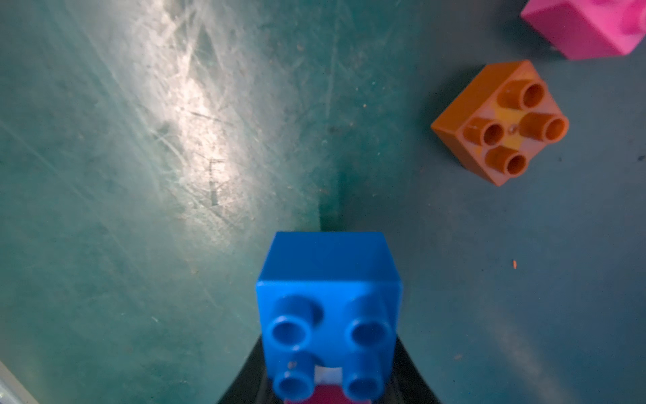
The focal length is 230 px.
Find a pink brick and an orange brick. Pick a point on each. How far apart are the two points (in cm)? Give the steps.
Pink brick: pixel (587, 28), depth ≈ 7.6 cm
Orange brick: pixel (500, 122), depth ≈ 7.9 cm
Gap across the image ≈ 4.0 cm
Depth gap = 7.9 − 7.6 = 0.3 cm
Straight-line distance = √(gap across the image² + depth gap²) = √(4.0² + 0.3²) = 4.0 cm
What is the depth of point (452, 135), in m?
0.09
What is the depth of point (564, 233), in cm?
12.6
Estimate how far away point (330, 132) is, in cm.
9.8
